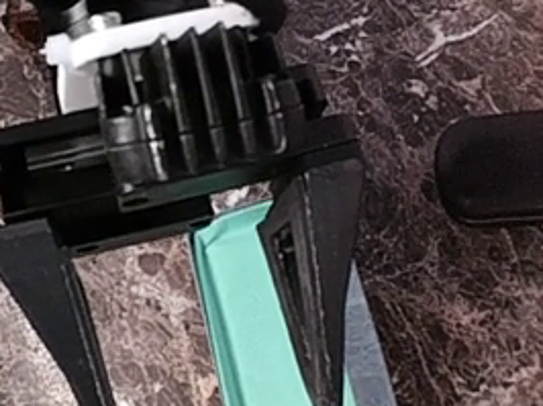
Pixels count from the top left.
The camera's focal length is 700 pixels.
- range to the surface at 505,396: 0.36 metres
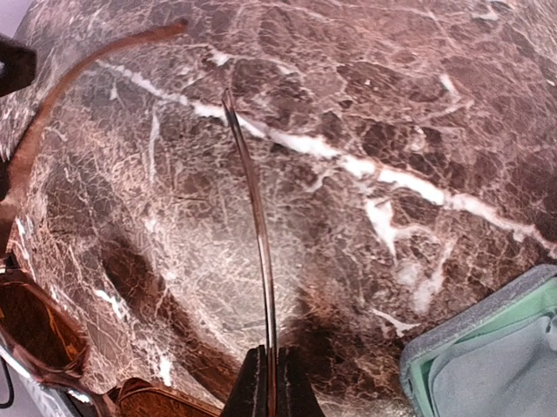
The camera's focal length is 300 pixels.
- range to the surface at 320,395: 0.10 metres
